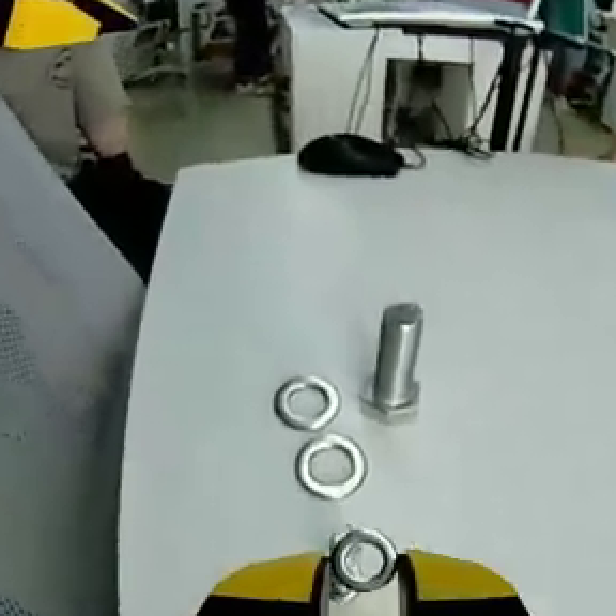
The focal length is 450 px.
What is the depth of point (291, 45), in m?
1.634
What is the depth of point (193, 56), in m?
3.748
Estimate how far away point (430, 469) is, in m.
0.224
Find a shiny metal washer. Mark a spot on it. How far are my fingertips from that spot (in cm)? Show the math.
Where the fingertips would meet: pixel (383, 537), depth: about 12.8 cm
Shiny metal washer: pixel (309, 383), depth: about 25.7 cm
Forward = object depth - fingertip depth = 25.7 - 12.8 = 12.9 cm
Right of the fingertips: about -3.2 cm
Down from the fingertips: about -3.8 cm
Distance = sqrt(forward^2 + right^2 + down^2) = sqrt(12.9^2 + (-3.2)^2 + (-3.8)^2) = 13.8 cm
